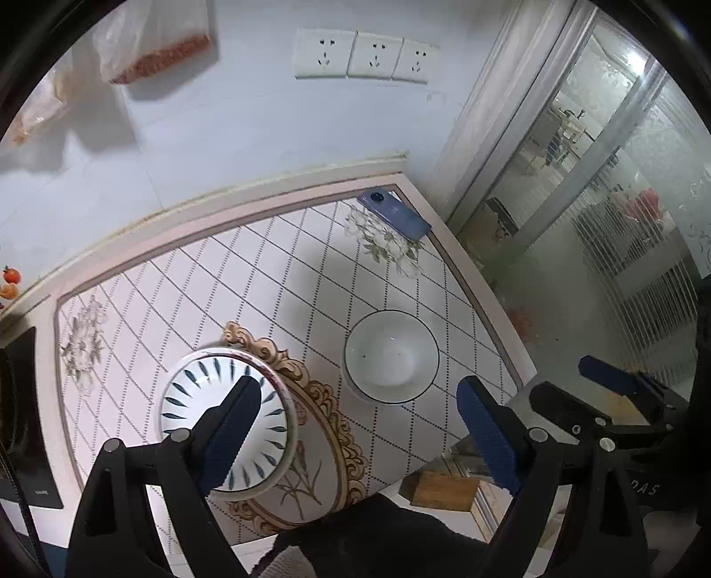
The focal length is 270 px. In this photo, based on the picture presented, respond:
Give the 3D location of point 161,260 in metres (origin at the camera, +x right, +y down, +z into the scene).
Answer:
(-0.355, -0.074, 0.398)

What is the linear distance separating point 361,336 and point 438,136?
47.8 cm

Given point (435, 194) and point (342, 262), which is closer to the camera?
point (342, 262)

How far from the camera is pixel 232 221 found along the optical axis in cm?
45.8

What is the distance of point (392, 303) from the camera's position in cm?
44.2

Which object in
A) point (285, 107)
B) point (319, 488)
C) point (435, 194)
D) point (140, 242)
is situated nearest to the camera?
point (319, 488)

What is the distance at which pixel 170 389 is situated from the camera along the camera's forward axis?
0.915 ft

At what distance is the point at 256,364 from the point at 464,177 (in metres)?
0.523

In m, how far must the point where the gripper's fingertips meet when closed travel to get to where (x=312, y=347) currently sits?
0.266

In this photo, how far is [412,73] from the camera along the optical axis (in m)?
0.362

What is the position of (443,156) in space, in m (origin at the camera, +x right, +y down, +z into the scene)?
(0.188, -0.316, 0.515)

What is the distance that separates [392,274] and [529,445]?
0.414 metres

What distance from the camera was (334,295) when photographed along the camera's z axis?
1.410 ft

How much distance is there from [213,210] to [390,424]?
48.4cm

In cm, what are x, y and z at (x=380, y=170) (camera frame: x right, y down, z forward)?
(5.2, -29.8, 57.4)

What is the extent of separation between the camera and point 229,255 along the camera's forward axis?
42.6 cm

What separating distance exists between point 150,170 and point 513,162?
665 millimetres

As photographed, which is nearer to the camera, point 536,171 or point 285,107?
point 285,107

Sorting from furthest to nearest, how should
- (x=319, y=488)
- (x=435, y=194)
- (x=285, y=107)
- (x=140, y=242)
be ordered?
(x=435, y=194), (x=140, y=242), (x=285, y=107), (x=319, y=488)

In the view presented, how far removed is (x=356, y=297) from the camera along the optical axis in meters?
0.434

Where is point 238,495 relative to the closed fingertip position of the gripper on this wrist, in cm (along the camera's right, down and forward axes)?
(-14.0, 19.3, 10.7)

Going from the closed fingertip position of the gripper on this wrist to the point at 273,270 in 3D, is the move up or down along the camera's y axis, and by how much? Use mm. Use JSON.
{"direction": "up", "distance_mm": 85}

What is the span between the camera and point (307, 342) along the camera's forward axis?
1.273 feet

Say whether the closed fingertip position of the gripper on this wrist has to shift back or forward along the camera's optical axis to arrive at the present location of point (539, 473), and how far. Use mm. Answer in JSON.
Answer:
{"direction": "back", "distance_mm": 79}

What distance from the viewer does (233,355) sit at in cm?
31.9

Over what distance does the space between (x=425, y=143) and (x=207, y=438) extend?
2.156 ft

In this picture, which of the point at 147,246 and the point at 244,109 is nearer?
the point at 244,109
